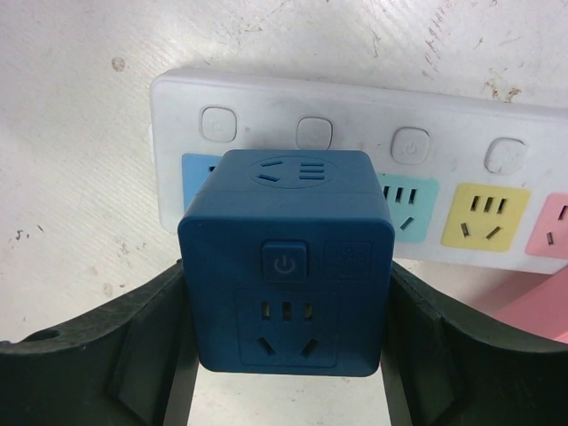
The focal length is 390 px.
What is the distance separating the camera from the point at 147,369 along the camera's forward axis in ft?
0.28

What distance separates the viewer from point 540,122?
157 millimetres

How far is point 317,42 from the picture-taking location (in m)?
0.18

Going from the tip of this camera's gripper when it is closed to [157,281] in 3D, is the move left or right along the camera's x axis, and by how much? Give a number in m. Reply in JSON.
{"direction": "left", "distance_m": 0.038}

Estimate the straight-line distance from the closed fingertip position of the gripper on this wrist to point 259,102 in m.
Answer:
0.07

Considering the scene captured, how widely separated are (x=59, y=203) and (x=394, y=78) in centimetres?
19.9

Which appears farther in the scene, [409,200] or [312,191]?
[409,200]

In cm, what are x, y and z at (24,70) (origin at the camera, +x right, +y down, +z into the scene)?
(-12.9, -7.1, 19.4)

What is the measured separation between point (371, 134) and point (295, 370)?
100 mm

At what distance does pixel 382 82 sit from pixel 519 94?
6.6 centimetres

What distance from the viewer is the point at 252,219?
100mm

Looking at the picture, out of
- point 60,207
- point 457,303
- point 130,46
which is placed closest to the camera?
point 457,303

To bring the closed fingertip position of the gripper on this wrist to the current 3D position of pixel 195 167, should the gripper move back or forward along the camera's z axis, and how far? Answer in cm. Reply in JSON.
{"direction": "forward", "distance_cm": 2.8}

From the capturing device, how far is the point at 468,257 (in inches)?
7.41

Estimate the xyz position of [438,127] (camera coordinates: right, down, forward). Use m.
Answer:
(0.066, -0.036, 0.161)

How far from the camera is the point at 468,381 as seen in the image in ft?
0.21

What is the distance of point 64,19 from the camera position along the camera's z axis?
0.18 m

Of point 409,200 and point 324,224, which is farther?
point 409,200

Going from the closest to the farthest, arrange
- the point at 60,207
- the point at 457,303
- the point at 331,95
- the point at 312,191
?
the point at 457,303, the point at 312,191, the point at 331,95, the point at 60,207

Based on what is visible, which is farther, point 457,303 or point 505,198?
point 505,198

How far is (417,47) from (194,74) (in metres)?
0.10

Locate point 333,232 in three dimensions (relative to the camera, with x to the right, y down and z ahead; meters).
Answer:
(0.013, 0.005, 0.100)

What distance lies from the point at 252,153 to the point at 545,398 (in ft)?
0.38

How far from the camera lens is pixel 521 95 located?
179 mm

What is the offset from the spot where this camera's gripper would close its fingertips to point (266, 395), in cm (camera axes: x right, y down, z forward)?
(-1.5, 12.1, 14.4)

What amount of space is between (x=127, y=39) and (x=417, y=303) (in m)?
0.17

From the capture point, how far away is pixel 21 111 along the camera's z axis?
0.671 feet
